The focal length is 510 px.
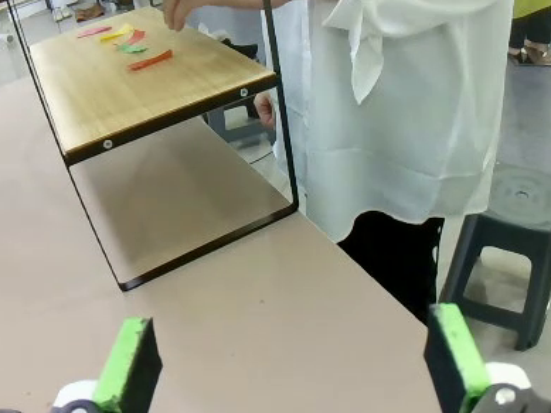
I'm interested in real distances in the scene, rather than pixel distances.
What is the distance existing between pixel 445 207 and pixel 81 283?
0.449 m

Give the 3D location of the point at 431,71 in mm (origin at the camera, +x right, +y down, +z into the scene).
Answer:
(175, -150, 539)

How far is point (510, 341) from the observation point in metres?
1.268

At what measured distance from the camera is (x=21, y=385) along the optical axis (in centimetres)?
40.1

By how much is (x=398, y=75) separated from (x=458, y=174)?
147 mm

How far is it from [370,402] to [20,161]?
63.3 centimetres

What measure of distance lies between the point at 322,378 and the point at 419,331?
3.60 inches

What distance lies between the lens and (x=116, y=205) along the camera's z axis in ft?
1.982

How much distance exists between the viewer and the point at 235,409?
1.215 feet

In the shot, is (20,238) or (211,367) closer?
(211,367)

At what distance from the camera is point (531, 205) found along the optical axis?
3.809ft

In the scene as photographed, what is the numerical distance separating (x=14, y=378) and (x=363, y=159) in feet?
1.566

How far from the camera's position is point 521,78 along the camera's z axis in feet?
8.135

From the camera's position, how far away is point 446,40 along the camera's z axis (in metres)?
0.508

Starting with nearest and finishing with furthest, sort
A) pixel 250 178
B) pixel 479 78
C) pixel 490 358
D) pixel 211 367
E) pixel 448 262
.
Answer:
1. pixel 211 367
2. pixel 479 78
3. pixel 250 178
4. pixel 490 358
5. pixel 448 262

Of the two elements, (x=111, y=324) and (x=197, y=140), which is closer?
(x=111, y=324)

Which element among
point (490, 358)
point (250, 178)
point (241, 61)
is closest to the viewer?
point (241, 61)

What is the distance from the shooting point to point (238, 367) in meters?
0.402

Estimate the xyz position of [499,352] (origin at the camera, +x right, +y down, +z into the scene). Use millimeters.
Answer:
(600, 400, 1246)

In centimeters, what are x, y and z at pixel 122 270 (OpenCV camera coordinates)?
(-15.8, 6.8, 50.9)

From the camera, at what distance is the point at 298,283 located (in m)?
0.470

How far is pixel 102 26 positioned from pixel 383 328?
22.49 inches
